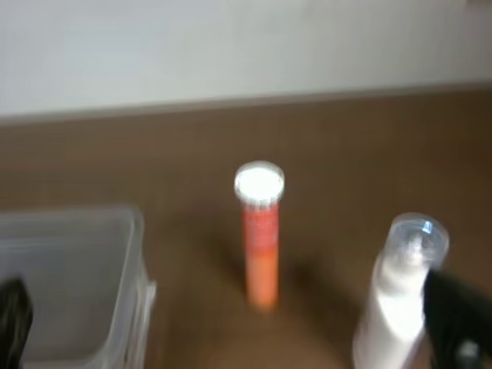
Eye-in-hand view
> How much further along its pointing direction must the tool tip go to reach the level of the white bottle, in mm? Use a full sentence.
Counting only the direction the gripper points, the white bottle is ahead of the jaw tips by 91 mm.
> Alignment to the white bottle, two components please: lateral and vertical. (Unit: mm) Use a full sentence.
The end effector points straight at the white bottle after shifting 107 mm right and 111 mm down.
